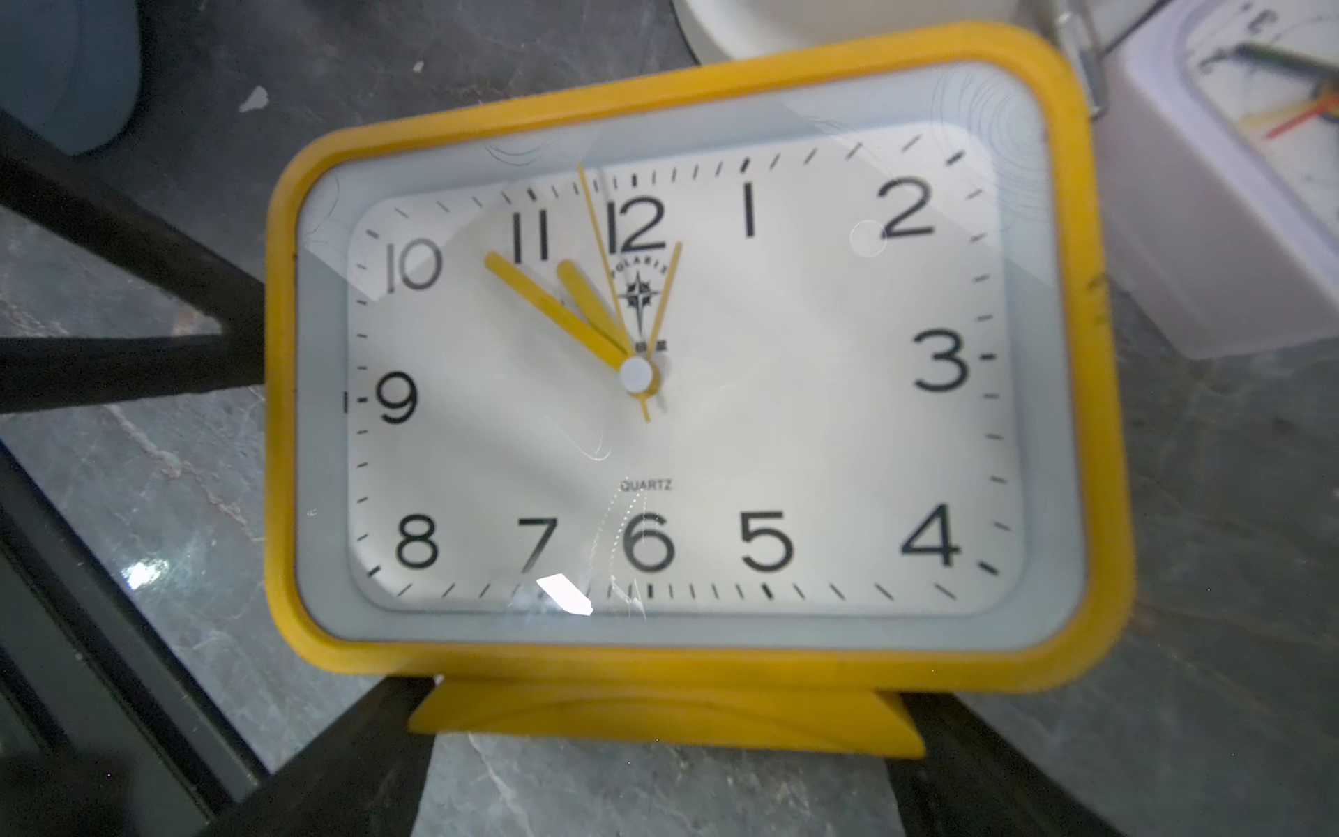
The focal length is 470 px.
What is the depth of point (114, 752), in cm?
14.0
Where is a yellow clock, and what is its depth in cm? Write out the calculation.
Pixel: (694, 469)
Edge pixels: (267, 460), (1113, 371)
Apparent size = √((1113 − 267)² + (460 − 371)²) = 851 px
Physical size ≈ 14.8 cm
Depth = focal length × physical size / apparent size = 470 × 14.8 / 851 = 8.2 cm
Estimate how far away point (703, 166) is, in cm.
9.0
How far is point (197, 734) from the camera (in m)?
0.137
